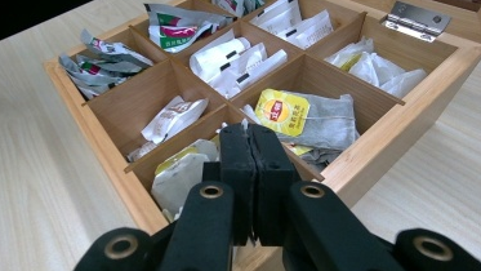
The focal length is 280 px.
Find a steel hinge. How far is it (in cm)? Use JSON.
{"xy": [417, 21], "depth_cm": 20.2}
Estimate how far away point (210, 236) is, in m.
0.06
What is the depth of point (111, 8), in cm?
44.7
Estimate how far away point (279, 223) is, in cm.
7.9
